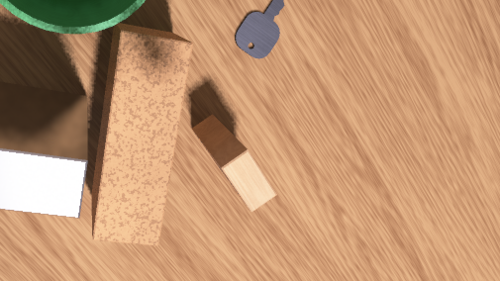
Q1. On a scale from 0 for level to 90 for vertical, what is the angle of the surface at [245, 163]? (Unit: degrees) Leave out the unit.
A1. 0

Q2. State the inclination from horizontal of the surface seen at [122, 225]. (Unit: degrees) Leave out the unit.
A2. 0

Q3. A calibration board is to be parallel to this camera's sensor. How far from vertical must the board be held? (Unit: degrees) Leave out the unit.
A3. 70

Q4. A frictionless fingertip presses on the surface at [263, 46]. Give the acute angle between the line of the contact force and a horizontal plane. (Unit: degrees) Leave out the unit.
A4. 90

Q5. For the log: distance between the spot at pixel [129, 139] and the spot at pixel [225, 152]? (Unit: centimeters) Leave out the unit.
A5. 5

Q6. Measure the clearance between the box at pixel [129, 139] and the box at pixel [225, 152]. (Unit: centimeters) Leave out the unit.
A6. 2

